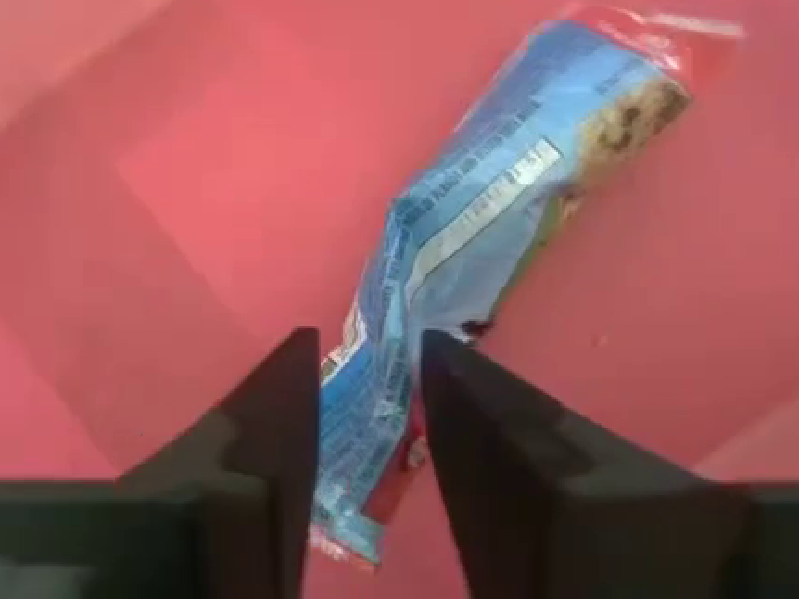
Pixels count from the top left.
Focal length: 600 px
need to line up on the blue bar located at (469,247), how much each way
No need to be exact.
Approximately 19 millimeters to the right and 19 millimeters up.

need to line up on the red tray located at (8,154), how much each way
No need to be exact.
Just 95 millimeters to the left and 27 millimeters up.

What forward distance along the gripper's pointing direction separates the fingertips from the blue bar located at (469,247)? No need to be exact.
Close to 13 millimeters.

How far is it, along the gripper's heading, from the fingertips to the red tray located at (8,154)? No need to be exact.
68 millimeters.

